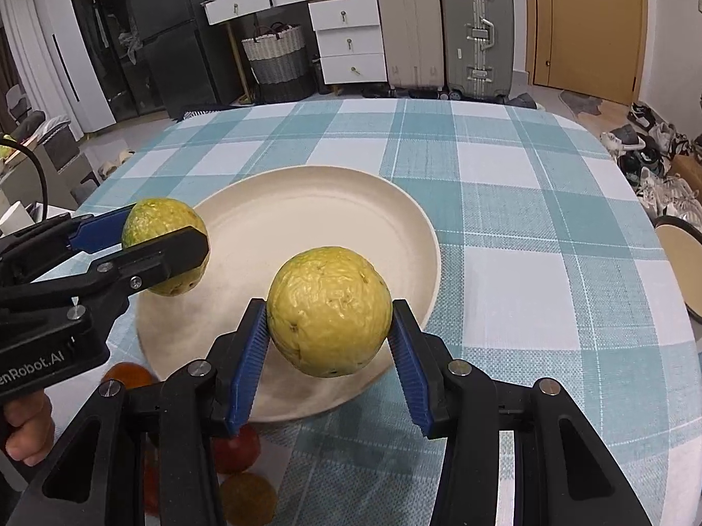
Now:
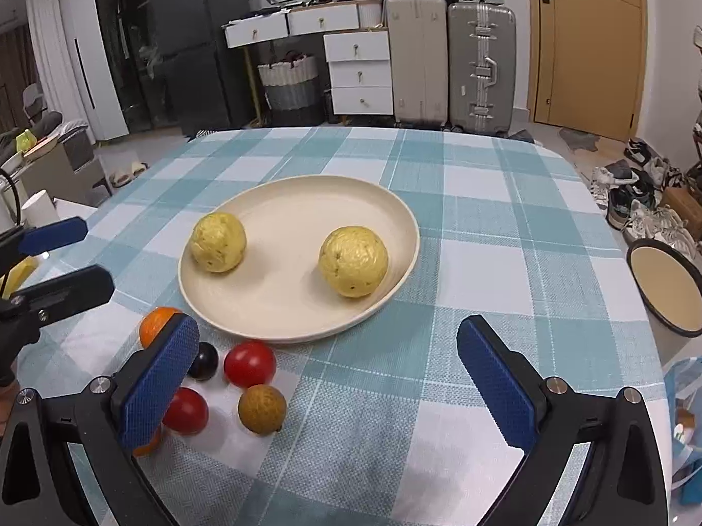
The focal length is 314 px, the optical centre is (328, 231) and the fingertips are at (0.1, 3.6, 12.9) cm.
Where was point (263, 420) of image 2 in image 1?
[249, 519]
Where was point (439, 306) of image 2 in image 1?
[468, 347]
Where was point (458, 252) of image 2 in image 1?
[487, 264]
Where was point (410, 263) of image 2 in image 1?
[430, 285]
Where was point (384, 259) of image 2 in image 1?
[381, 301]
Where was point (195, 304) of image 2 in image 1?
[152, 358]
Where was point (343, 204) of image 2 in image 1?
[336, 201]
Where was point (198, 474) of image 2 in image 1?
out of view
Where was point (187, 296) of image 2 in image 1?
[146, 349]
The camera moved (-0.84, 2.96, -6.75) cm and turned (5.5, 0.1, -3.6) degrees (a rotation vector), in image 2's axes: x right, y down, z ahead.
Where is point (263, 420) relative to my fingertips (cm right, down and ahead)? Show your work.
Same point in image 1: (249, 519)
Lens distortion: too large to triangulate
Estimated depth ~ 14.4 cm
Right of the camera ~ -3.5 cm
Down from the camera ~ 10.1 cm
From the fingertips = (right, down, depth) - fingertips = (-3.5, 10.1, 14.4) - (0.1, 3.6, 12.9) = (-3.6, 6.5, 1.5) cm
Would closing now pinch that exact spot? no
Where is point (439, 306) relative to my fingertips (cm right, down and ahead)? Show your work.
Same point in image 1: (468, 347)
Lens distortion: too large to triangulate
Estimated depth ~ 21.7 cm
Right of the camera ~ 8.3 cm
Down from the camera ~ 5.6 cm
From the fingertips = (right, down, depth) - fingertips = (8.3, 5.6, 21.7) - (0.1, 3.6, 12.9) = (8.2, 2.0, 8.8) cm
Would closing now pinch that exact spot? no
